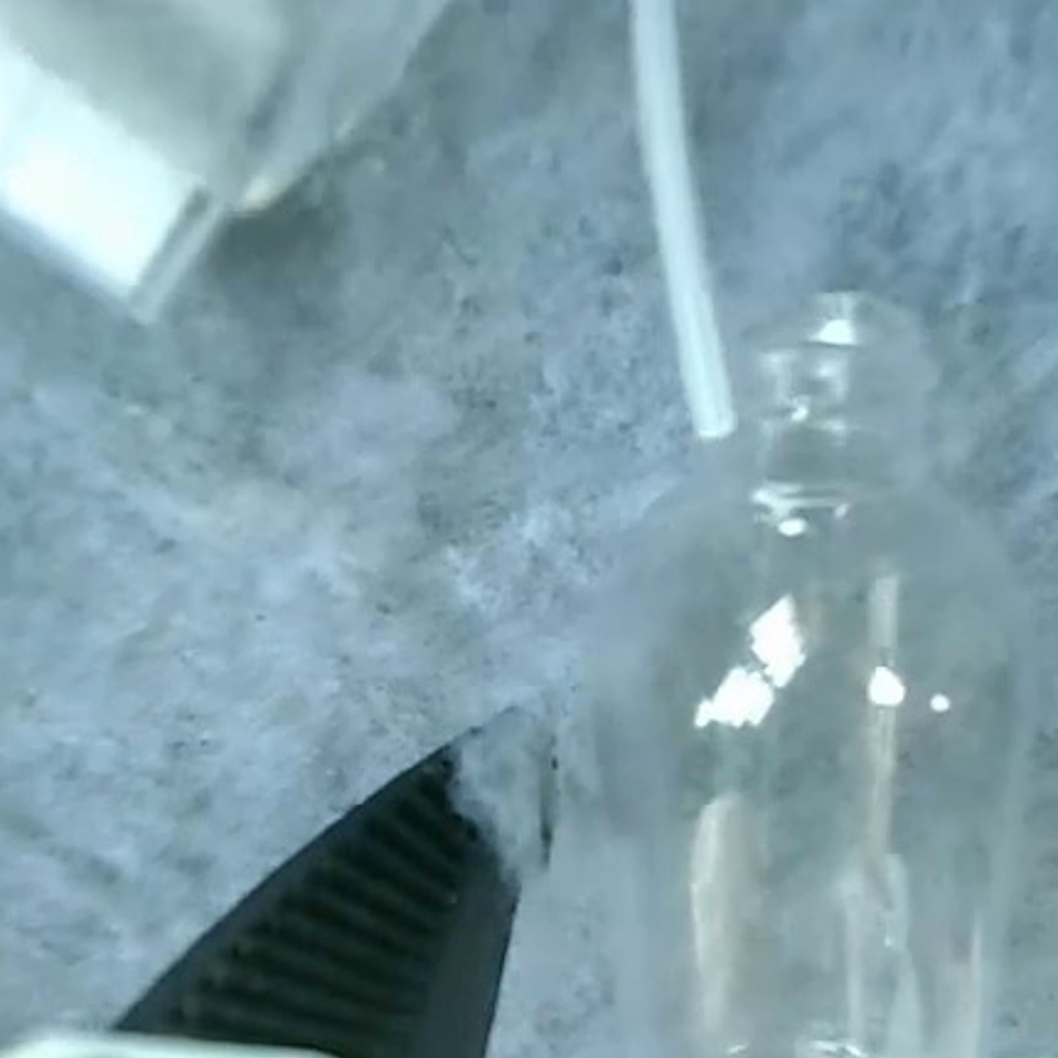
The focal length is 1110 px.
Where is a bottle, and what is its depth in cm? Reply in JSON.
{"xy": [810, 692], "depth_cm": 12.2}
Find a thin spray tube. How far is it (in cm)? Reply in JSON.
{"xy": [658, 52], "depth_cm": 9.8}
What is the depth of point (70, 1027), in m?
0.158
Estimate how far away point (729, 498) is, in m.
0.117
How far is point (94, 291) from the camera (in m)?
0.108
